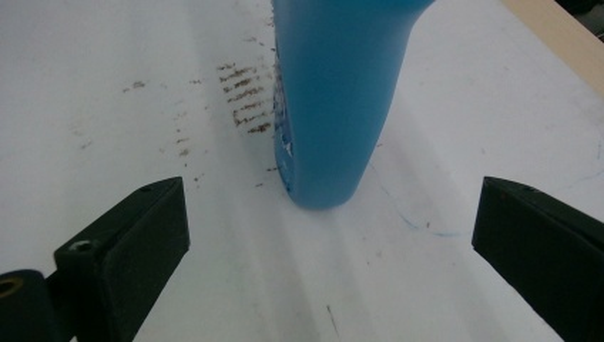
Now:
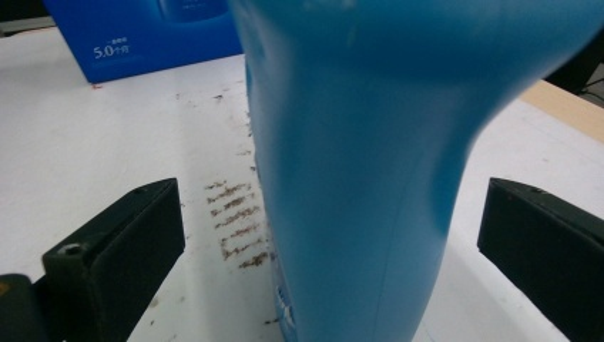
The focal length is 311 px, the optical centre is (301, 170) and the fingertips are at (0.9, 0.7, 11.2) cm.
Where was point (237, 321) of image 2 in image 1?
[247, 167]
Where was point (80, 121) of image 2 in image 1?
out of view
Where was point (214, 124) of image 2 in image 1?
[221, 8]
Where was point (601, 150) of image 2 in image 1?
[555, 63]
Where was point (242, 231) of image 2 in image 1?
[250, 106]
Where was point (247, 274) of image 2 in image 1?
[253, 137]
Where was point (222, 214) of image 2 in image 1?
[233, 91]
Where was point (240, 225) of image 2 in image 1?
[247, 101]
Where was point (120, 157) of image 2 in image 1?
[136, 35]
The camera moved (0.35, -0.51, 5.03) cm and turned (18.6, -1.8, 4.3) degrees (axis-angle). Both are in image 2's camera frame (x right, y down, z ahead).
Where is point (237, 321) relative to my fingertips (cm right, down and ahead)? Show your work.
Same point in image 1: (247, 167)
Lens distortion: small
Corrected for the turn = (247, 167) rotated by (-18.6, 1.8, -4.3) degrees = (258, 275)
Disparity in y = 275 − 321 = -46 px
Pixels from centre = 275 − 170 = 105 px
Depth = (focal length × move down − pixels from centre × move ahead) / disparity = (311 × (-0.51) − 105 × 5.03) / (-46) = (-158.61 − 528.15) / (-46) = -686.76 / (-46) = 14.9 cm
Right of the camera = (x − centre x) × depth / focal length = (237 − 301) × 14.9 / 311 = -3.1 cm
Down from the camera = (y − centre y) × depth / focal length = (321 − 170) × 14.9 / 311 = 7.2 cm
From the fingertips = (right, down, depth) − fingertips = (-3.1, 7.2, 14.9) − (0.9, 0.7, 11.2) = (-4.0, 6.5, 3.7) cm
Would closing now pinch that exact spot? no
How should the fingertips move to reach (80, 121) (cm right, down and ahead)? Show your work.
Same point in image 1: out of view, so can't triangulate
Depth by eye ≈ 27.4 cm
Right of the camera ≈ -19.7 cm
Down from the camera ≈ -4.3 cm
From the fingertips = (right, down, depth) − fingertips = (-19.7, -4.3, 27.4) − (0.9, 0.7, 11.2) = (-20.6, -5.0, 16.2) cm
Would closing now pinch that exact spot? no
